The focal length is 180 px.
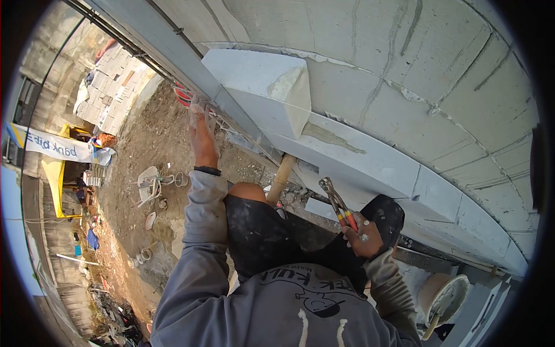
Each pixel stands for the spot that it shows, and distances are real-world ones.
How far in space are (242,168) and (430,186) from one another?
290.8 cm

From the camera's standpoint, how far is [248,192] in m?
0.38

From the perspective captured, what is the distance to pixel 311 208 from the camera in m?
2.48

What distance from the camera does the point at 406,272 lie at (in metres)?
0.52

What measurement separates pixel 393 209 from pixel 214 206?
19.16 inches

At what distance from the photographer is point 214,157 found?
352 millimetres

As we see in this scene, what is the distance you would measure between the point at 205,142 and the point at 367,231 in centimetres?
38.3

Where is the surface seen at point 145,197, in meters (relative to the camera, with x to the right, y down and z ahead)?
(-2.720, 0.600, 3.048)

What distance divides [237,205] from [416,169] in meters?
0.47

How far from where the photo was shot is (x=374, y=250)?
0.992 ft

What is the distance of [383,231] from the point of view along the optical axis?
0.41 metres

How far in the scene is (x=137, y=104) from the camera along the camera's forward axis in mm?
4694

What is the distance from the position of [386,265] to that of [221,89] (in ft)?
1.56

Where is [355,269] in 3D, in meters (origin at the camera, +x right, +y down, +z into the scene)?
(0.229, 0.277, 0.398)

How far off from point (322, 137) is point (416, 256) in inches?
123.88

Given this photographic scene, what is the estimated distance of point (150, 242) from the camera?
3.33m

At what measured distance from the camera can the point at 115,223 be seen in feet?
12.21

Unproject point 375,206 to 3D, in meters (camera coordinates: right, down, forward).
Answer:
(0.319, 0.116, 0.479)
